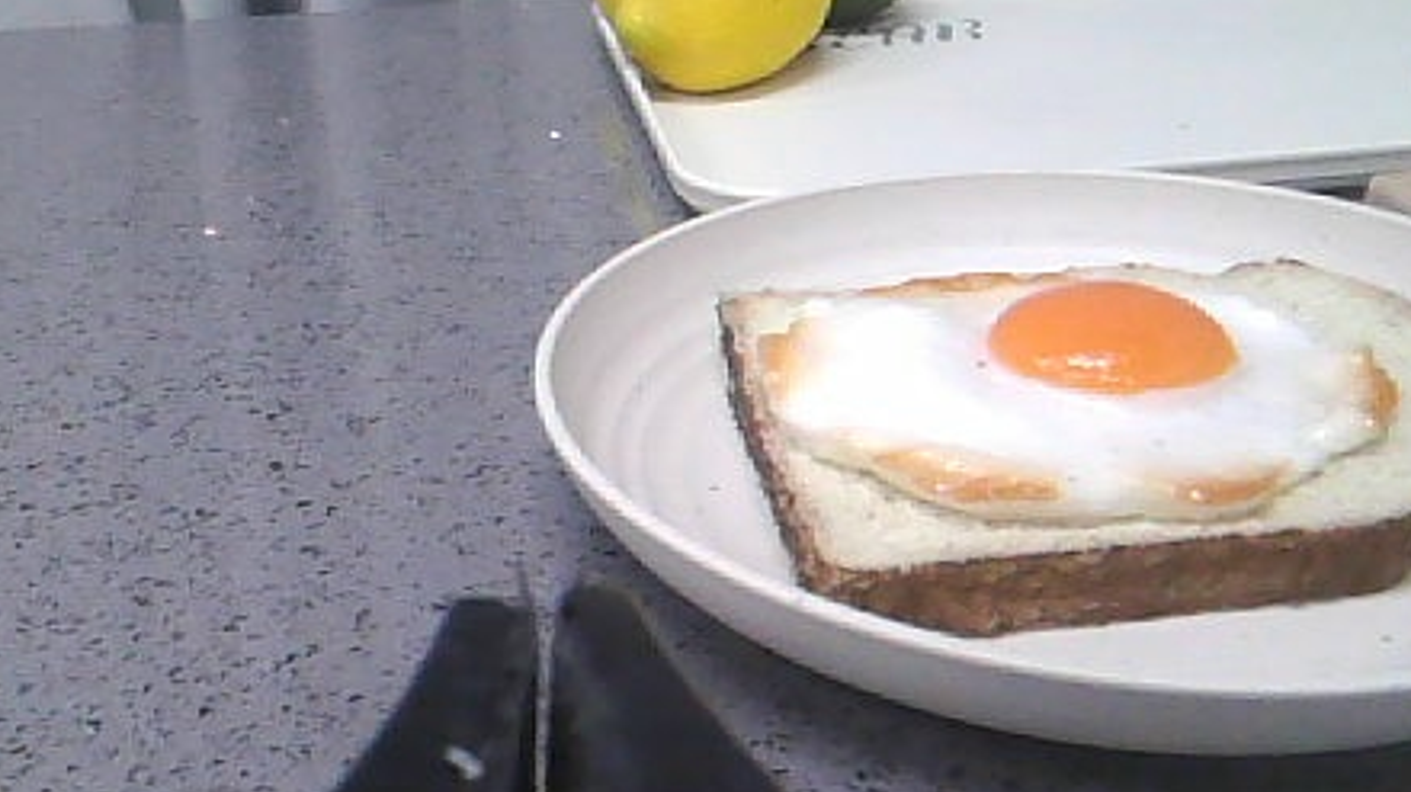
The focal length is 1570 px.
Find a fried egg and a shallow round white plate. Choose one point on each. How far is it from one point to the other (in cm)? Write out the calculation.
Fried egg: at (1140, 392), depth ≈ 27.1 cm
Shallow round white plate: at (1374, 687), depth ≈ 19.2 cm
Offset in the image plane ≈ 3.3 cm
Depth offset = 27.1 - 19.2 = 7.9 cm
Distance = √(offset in the image plane² + depth offset²) = √(3.3² + 7.9²) = 8.6 cm
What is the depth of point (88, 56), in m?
0.642
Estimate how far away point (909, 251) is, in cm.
36.7
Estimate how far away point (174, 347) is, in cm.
37.7
